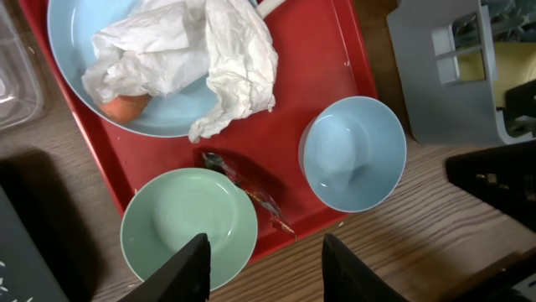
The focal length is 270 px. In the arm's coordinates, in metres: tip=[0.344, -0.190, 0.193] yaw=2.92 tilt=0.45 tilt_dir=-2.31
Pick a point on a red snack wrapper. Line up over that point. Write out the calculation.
Red snack wrapper: at (209, 159)
Spot straight below the gripper: (228, 176)
Gap right in the picture ≈ -0.016 m
Gap up in the picture ≈ 0.013 m
Picture right, in the arm's axes = (cos(yaw), sin(yaw)) = (cos(2.92), sin(2.92)) = (-0.976, 0.220)
Picture up, in the arm's axes = (-sin(yaw), cos(yaw)) = (-0.220, -0.976)
Move = gap right × picture right + gap up × picture up = -0.016 × (-0.976, 0.220) + 0.013 × (-0.220, -0.976) = (0.013, -0.016) m
Goal = tip + move = (0.344, -0.190) + (0.013, -0.016) = (0.357, -0.206) m
Distance to move = √(0.013² + (-0.016)²) = 0.021 m
Lined up to begin with (within 0.02 m)? 0.021 ≥ 0.02, so no
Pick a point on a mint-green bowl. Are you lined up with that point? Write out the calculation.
Mint-green bowl: at (190, 202)
Spot straight below the gripper: (228, 176)
Gap right in the picture ≈ -0.035 m
Gap up in the picture ≈ -0.034 m
Picture right, in the arm's axes = (cos(yaw), sin(yaw)) = (cos(2.92), sin(2.92)) = (-0.976, 0.220)
Picture up, in the arm's axes = (-sin(yaw), cos(yaw)) = (-0.220, -0.976)
Move = gap right × picture right + gap up × picture up = -0.035 × (-0.976, 0.220) + (-0.034) × (-0.220, -0.976) = (0.042, 0.025) m
Goal = tip + move = (0.344, -0.190) + (0.042, 0.025) = (0.386, -0.165) m
Distance to move = √(0.042² + 0.025²) = 0.049 m
Lined up (within 0.02 m)? 0.049 ≥ 0.02, so no
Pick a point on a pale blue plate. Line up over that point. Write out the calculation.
Pale blue plate: at (79, 17)
Spot straight below the gripper: (228, 176)
Gap right in the picture ≈ -0.129 m
Gap up in the picture ≈ 0.140 m
Picture right, in the arm's axes = (cos(yaw), sin(yaw)) = (cos(2.92), sin(2.92)) = (-0.976, 0.220)
Picture up, in the arm's axes = (-sin(yaw), cos(yaw)) = (-0.220, -0.976)
Move = gap right × picture right + gap up × picture up = -0.129 × (-0.976, 0.220) + 0.140 × (-0.220, -0.976) = (0.095, -0.165) m
Goal = tip + move = (0.344, -0.190) + (0.095, -0.165) = (0.439, -0.355) m
Distance to move = √(0.095² + (-0.165)²) = 0.190 m
Lined up to begin with (within 0.02 m)? 0.190 ≥ 0.02, so no
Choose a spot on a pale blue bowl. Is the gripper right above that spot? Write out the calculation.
Pale blue bowl: at (353, 145)
Spot straight below the gripper: (228, 176)
Gap right in the picture ≈ 0.151 m
Gap up in the picture ≈ 0.026 m
Picture right, in the arm's axes = (cos(yaw), sin(yaw)) = (cos(2.92), sin(2.92)) = (-0.976, 0.220)
Picture up, in the arm's axes = (-sin(yaw), cos(yaw)) = (-0.220, -0.976)
Move = gap right × picture right + gap up × picture up = 0.151 × (-0.976, 0.220) + 0.026 × (-0.220, -0.976) = (-0.153, 0.008) m
Goal = tip + move = (0.344, -0.190) + (-0.153, 0.008) = (0.191, -0.182) m
Distance to move = √((-0.153)² + 0.008²) = 0.153 m
Lined up (within 0.02 m)? 0.153 ≥ 0.02, so no
